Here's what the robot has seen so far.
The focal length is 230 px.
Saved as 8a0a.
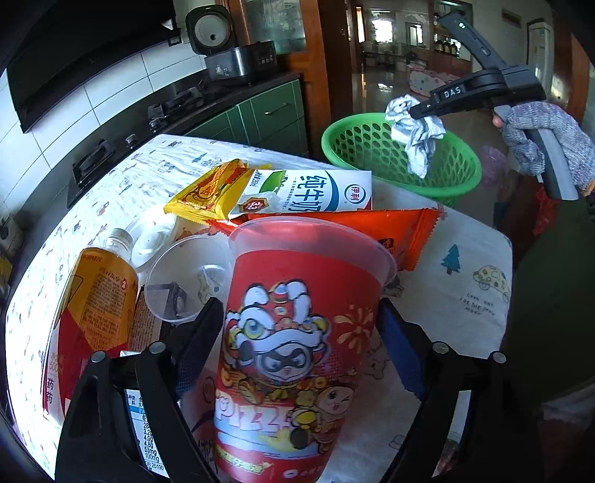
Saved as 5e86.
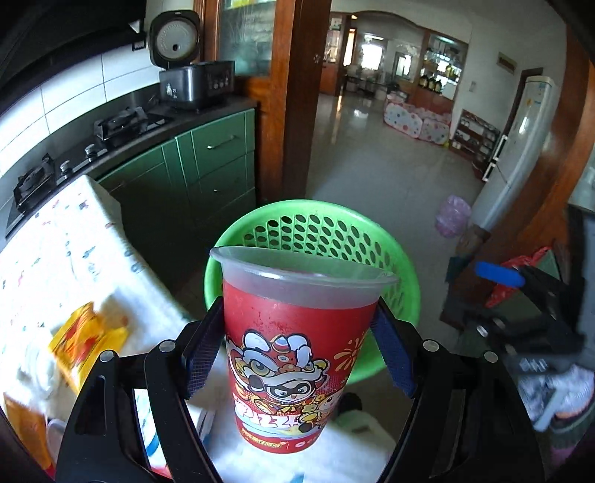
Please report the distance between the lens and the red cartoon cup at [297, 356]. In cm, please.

Estimated at 7.9 cm.

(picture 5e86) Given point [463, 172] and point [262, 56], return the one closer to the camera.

Point [262, 56], it seems.

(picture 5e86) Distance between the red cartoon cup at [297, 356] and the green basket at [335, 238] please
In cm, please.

Somewhere around 32.1 cm.

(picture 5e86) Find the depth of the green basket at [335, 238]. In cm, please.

Roughly 39.0 cm.

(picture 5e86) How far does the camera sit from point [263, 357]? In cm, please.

Around 8.1 cm.

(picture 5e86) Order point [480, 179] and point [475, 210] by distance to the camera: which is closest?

Should be point [475, 210].

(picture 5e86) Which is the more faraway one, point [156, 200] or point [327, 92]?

Point [327, 92] lies farther out.

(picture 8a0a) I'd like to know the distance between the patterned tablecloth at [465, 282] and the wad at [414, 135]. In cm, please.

20.0 cm or so.

